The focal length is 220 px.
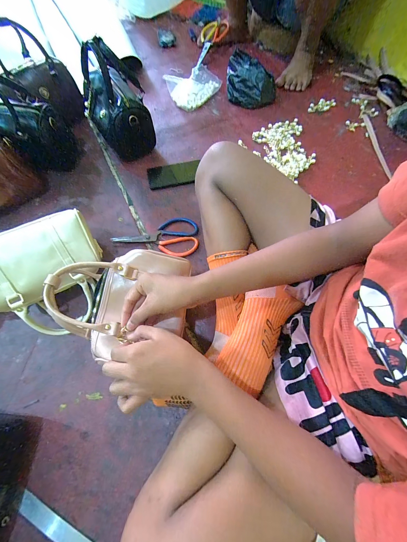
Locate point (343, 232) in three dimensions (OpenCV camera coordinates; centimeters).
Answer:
(20.4, -5.7, 32.3)

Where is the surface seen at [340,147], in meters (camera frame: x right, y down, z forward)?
(0.457, -0.410, 0.734)

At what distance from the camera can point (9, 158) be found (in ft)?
1.81

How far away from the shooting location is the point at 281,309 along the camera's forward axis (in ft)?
1.35

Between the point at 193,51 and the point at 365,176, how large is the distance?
86.6cm

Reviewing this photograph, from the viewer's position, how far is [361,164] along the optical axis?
2.294ft

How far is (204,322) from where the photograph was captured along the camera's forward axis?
49.8 centimetres

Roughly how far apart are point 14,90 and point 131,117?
274 mm

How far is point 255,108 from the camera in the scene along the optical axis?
0.82 meters

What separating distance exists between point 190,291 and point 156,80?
0.91 meters

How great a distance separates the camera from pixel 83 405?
44.8 centimetres

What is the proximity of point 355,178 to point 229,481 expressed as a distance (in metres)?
0.80

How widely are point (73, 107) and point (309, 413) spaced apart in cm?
99.1

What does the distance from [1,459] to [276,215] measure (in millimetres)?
691

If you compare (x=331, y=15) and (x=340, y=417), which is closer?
(x=340, y=417)

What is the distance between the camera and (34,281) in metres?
0.42

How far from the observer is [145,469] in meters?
0.41

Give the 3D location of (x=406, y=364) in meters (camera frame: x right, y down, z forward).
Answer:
(0.192, 0.088, 0.208)

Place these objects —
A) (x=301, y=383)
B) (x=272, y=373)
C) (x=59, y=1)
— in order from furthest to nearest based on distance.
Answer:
1. (x=59, y=1)
2. (x=272, y=373)
3. (x=301, y=383)

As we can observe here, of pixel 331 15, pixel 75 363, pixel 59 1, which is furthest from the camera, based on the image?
pixel 59 1

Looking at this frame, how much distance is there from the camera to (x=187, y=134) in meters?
0.73

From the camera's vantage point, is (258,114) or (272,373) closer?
(272,373)

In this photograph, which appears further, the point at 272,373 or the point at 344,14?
the point at 344,14
